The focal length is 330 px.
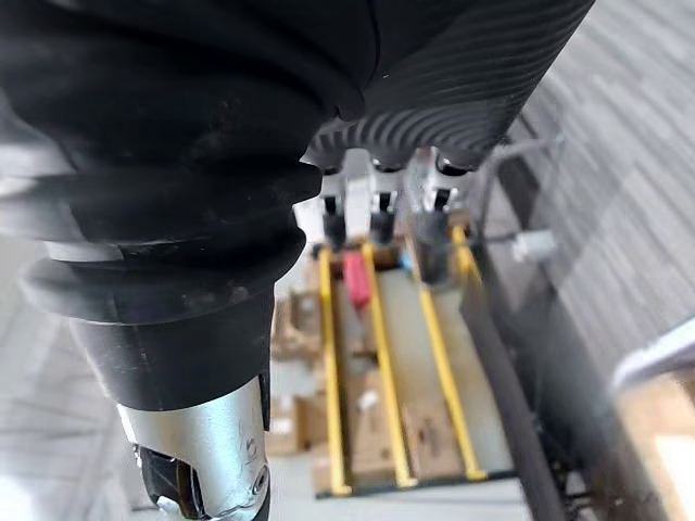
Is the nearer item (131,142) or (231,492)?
(131,142)

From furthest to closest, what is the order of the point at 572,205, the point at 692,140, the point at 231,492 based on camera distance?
the point at 572,205
the point at 692,140
the point at 231,492

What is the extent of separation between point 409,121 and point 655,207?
46.20 inches

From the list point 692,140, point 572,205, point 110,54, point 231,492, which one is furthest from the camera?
point 572,205

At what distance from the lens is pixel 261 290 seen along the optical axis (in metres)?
0.077

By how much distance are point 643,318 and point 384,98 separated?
52.09 inches

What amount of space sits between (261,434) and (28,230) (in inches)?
3.17

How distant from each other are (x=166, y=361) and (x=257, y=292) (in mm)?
26

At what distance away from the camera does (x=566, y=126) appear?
117.7 cm

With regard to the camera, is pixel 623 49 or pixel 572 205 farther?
pixel 572 205

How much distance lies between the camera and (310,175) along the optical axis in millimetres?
71

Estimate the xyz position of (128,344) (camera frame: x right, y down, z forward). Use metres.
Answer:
(-0.045, 0.015, 0.070)

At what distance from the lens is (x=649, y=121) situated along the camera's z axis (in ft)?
2.797

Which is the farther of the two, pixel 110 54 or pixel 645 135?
pixel 645 135

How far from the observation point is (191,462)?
86mm

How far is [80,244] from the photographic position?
2.34 inches

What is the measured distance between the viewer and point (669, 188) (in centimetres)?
84.0

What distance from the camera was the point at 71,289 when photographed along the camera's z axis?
0.060 metres

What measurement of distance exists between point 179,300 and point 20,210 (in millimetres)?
28

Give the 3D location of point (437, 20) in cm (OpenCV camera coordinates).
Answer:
(1.7, -4.5, 5.8)

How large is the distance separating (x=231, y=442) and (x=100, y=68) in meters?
0.089

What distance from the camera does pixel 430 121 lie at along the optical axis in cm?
9.0

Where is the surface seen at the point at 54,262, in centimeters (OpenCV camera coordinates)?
(-5.4, -0.2, 6.2)
